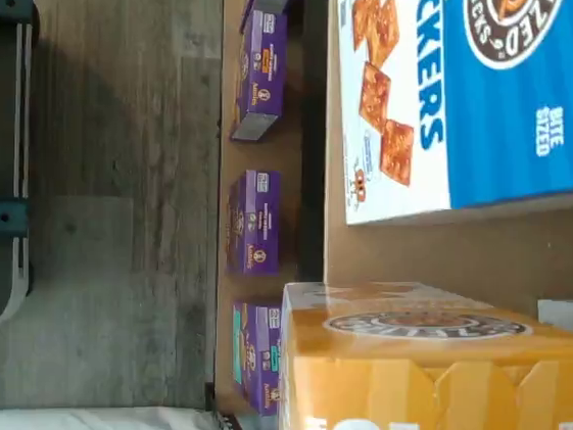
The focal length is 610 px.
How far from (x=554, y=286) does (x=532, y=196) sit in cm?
22.2

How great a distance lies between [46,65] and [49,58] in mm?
13

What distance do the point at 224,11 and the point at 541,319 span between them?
31.82 inches

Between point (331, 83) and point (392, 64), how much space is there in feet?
0.290

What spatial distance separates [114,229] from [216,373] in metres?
0.290

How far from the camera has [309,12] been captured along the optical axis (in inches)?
16.34

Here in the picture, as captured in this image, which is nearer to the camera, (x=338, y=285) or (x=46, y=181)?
(x=338, y=285)

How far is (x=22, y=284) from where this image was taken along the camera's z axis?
0.750 metres

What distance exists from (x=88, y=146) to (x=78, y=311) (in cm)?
26.9

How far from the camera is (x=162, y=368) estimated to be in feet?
3.381

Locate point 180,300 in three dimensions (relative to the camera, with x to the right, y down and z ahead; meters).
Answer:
(-0.179, 0.145, 1.045)

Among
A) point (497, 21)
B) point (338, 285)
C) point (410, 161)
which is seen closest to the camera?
point (497, 21)

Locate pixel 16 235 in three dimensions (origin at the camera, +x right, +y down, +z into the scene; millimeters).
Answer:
(-288, 22, 671)

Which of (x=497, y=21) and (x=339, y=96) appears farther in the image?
(x=339, y=96)

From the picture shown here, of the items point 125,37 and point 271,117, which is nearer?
point 271,117

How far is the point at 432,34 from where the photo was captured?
0.803 feet

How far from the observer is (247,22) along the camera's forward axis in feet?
2.896

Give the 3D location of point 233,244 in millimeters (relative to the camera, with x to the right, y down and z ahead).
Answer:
(-77, 43, 895)

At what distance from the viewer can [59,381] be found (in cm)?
99.6

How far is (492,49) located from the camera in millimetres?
204

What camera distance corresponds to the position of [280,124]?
1.026m

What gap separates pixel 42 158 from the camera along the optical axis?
101.8 centimetres

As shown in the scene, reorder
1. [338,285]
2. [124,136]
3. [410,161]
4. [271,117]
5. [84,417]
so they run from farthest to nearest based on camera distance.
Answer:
1. [124,136]
2. [84,417]
3. [271,117]
4. [338,285]
5. [410,161]
